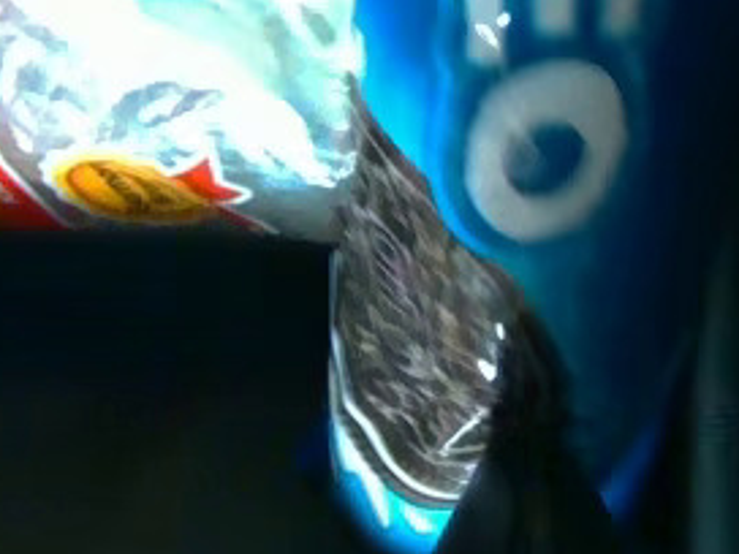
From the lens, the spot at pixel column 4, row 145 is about 5.2 in away.
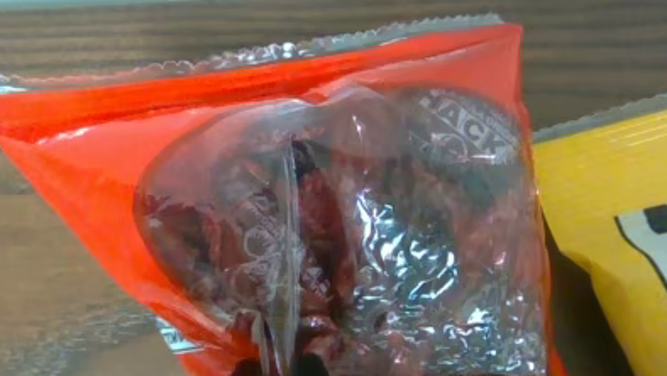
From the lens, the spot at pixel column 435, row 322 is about 4.1 in away.
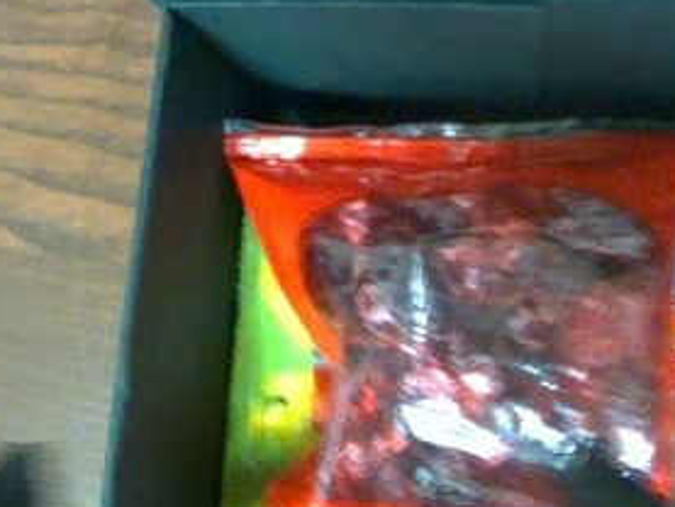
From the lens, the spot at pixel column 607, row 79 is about 7.2 in away.
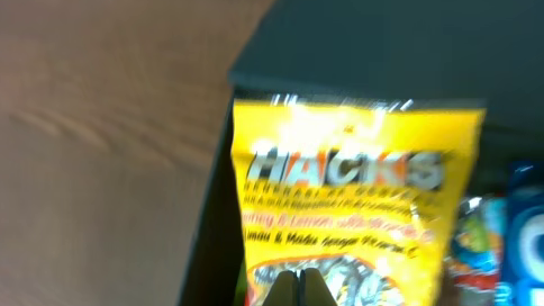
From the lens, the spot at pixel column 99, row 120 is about 13.2 in away.
